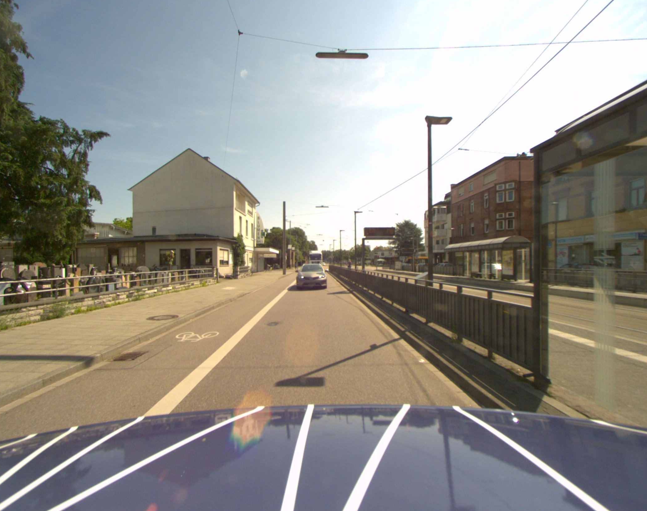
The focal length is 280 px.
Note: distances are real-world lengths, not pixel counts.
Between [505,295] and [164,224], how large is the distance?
3138cm

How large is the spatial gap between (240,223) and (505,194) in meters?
32.4

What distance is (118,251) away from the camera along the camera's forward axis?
25.1 meters

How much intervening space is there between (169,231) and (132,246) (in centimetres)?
645

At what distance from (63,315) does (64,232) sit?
405 centimetres

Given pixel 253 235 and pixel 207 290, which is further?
pixel 253 235

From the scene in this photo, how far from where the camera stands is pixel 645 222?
21.3m

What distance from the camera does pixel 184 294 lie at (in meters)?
13.1

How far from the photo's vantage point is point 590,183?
297 centimetres

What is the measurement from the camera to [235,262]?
95.5ft

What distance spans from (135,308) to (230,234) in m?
20.8

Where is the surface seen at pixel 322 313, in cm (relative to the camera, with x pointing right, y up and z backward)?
(-8, -183, -894)

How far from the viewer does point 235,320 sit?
817 cm

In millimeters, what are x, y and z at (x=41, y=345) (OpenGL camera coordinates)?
(-5518, -1749, -5222)

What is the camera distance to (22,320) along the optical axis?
6.01m

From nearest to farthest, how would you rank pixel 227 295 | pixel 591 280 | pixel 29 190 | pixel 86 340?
pixel 86 340, pixel 29 190, pixel 227 295, pixel 591 280

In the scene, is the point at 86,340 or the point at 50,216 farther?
the point at 50,216

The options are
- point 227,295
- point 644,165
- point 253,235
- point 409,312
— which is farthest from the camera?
point 253,235

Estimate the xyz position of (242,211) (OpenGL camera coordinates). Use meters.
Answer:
(-9.64, 5.13, -33.00)

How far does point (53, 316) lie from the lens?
22.1 ft

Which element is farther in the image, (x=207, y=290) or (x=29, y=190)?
(x=207, y=290)

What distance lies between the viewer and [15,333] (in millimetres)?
5876

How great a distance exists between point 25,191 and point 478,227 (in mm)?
46215
